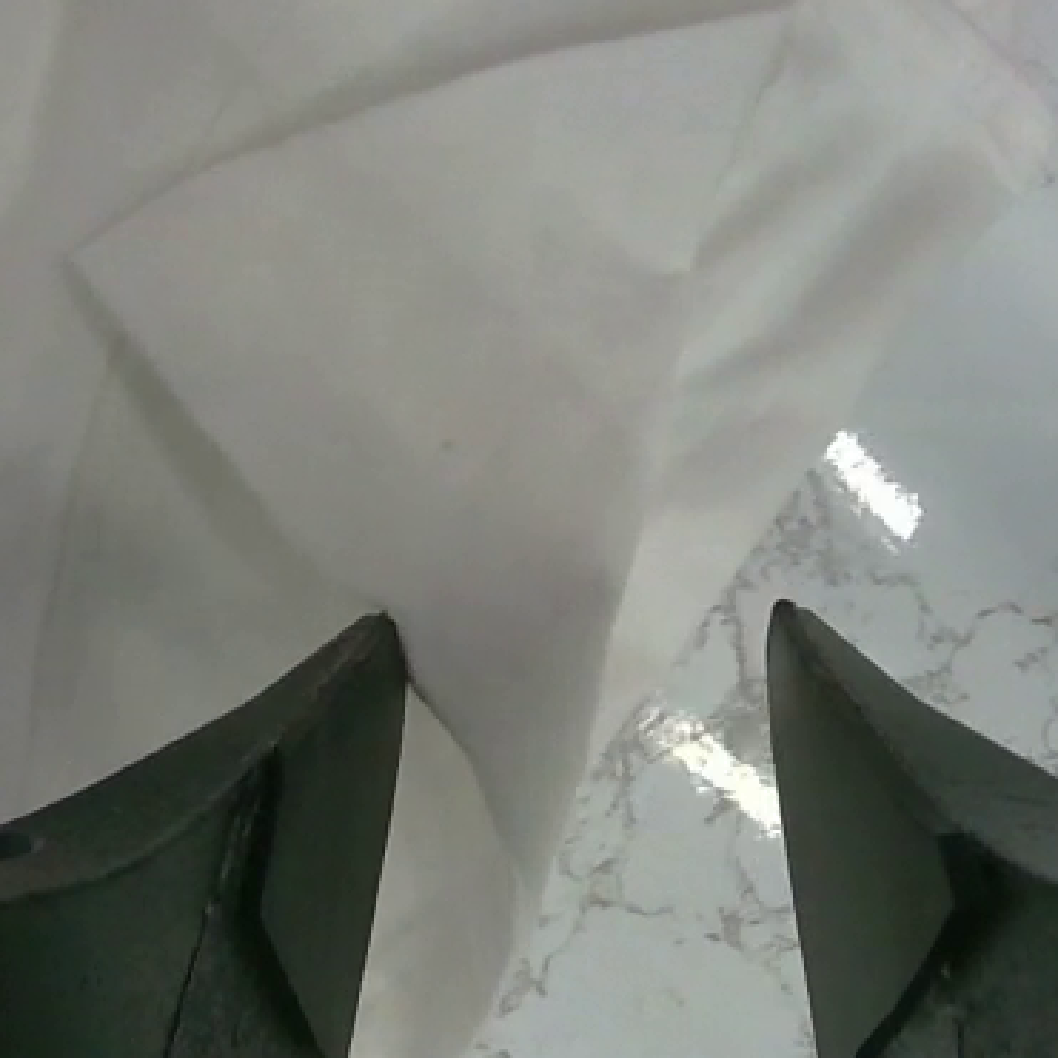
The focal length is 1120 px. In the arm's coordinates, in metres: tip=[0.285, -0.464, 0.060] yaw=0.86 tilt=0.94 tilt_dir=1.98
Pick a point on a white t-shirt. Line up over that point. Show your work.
White t-shirt: at (377, 292)
Where the gripper would land: (450, 593)
Offset right in the image ≈ -0.013 m
Offset up in the image ≈ 0.048 m
Image right, in the arm's axes = (cos(yaw), sin(yaw)) = (cos(0.86), sin(0.86)) = (0.652, 0.758)
Image up, in the arm's axes = (-sin(yaw), cos(yaw)) = (-0.758, 0.652)
Move = offset right × image right + offset up × image up = -0.013 × (0.652, 0.758) + 0.048 × (-0.758, 0.652) = (-0.045, 0.021) m
Goal = tip + move = (0.285, -0.464) + (-0.045, 0.021) = (0.240, -0.443) m
Distance to move = √((-0.045)² + 0.021²) = 0.050 m
Lined up already (within 0.02 m)? 0.050 ≥ 0.02, so no
